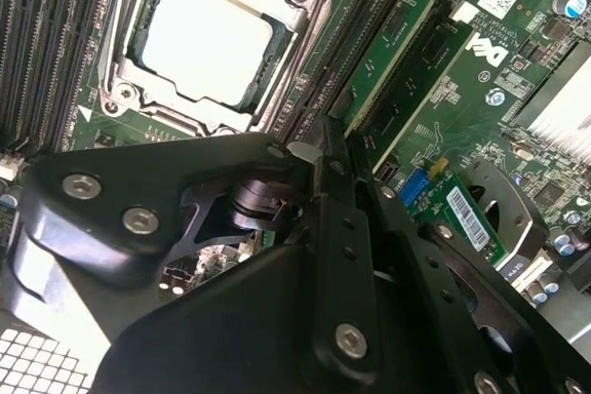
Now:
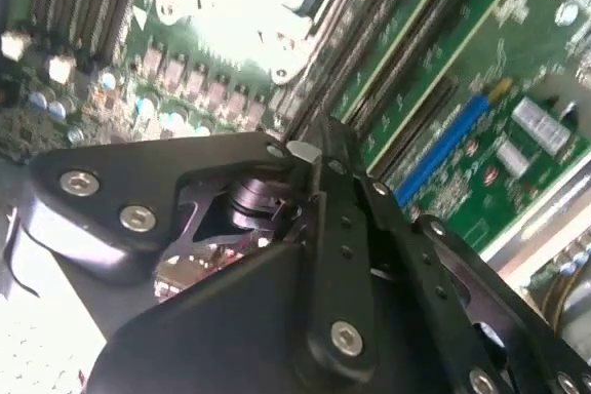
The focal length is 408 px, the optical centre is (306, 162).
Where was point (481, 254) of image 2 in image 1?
hidden
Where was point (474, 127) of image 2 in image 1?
[414, 205]
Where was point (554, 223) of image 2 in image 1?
hidden
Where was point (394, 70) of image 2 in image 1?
hidden
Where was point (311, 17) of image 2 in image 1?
[251, 113]
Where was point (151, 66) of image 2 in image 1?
hidden
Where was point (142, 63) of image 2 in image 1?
hidden
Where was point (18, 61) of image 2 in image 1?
out of view
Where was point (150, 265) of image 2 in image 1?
on the gripper
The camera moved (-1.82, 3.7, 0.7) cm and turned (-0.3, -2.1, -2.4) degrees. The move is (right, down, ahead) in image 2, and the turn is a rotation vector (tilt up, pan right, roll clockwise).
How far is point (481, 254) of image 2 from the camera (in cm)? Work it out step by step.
Match in image 1: hidden, so can't triangulate
Depth: about 14.7 cm
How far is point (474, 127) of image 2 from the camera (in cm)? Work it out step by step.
Match in image 1: (414, 205)
Lens distortion: small
Without the rotation = (414, 205) rotated by (0.3, 2.1, 2.4) degrees = (428, 208)
Shift in y = 208 - 127 = 81 px
Pixels from centre = 208 - 162 = 46 px
Depth = (focal length * move down - pixels from centre * move ahead) / shift = (408 * 3.7 - 46 * 0.7) / 81 = (1509.6 - 32.2) / 81 = 1477.4 / 81 = 18.2 cm
